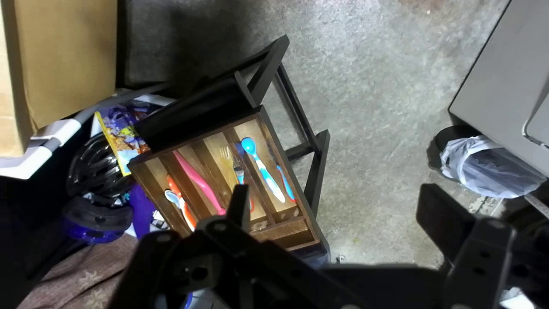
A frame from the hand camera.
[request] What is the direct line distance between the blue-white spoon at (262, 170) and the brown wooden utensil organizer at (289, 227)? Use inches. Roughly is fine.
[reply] 6 in
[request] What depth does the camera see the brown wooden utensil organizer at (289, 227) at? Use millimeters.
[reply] 674 mm
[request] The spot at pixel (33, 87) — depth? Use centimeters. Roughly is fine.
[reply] 56 cm
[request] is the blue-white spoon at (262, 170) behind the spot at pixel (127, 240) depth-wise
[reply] No
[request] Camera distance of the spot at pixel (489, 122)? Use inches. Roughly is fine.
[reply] 40 in
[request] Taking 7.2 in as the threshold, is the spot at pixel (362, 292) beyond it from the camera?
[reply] No
